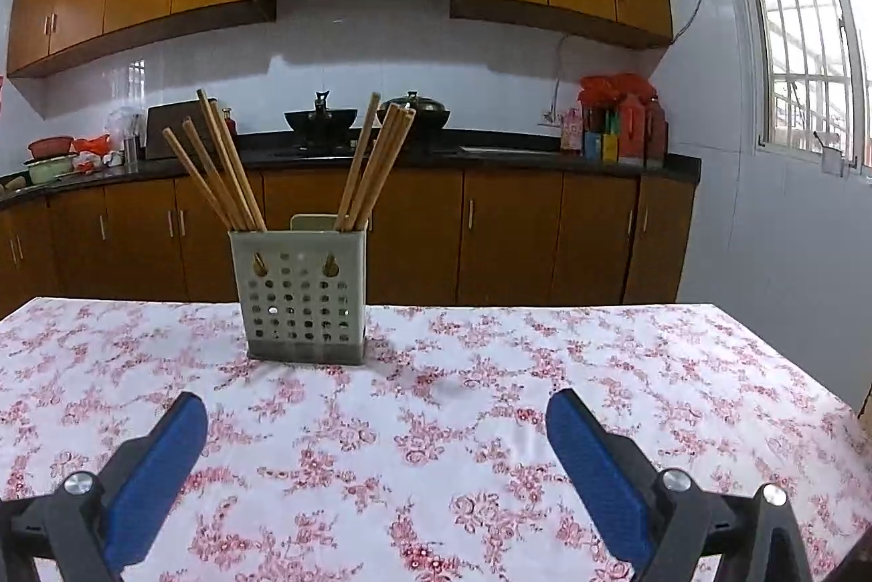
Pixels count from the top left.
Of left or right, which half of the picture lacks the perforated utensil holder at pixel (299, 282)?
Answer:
right
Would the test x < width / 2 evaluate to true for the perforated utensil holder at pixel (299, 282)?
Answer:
yes
